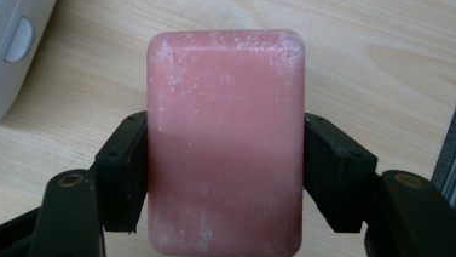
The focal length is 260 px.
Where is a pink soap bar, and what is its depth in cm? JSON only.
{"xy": [226, 74], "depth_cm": 8.1}
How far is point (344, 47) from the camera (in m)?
0.150
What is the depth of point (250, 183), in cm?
8.2
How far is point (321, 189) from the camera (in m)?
0.079
